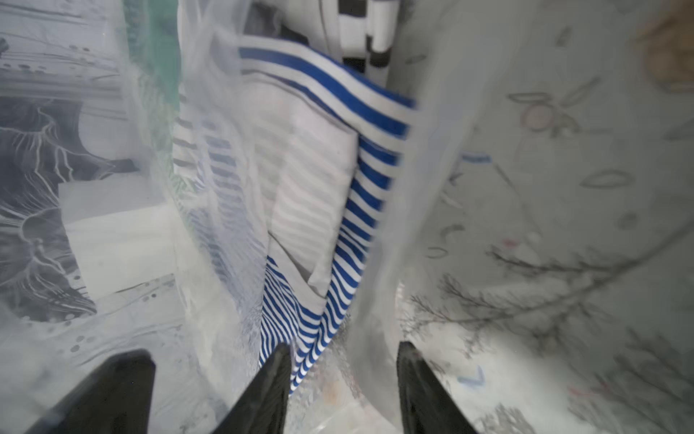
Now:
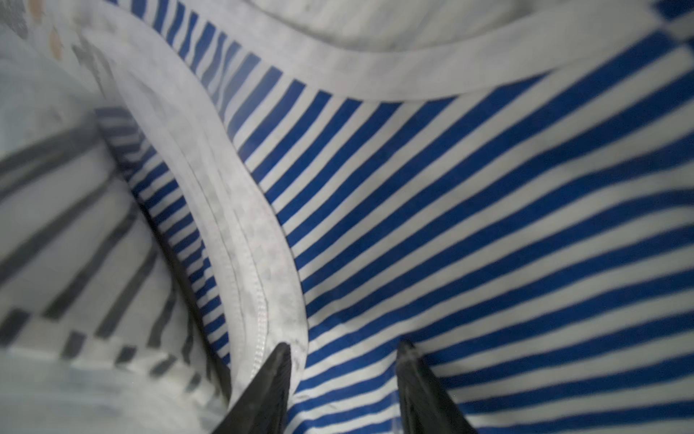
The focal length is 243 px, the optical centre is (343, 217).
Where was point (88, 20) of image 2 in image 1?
out of view
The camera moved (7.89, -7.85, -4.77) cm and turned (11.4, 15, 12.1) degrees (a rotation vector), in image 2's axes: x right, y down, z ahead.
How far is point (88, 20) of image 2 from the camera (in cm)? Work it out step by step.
Match in image 1: out of view, so can't triangulate
Depth ≈ 13.8 cm
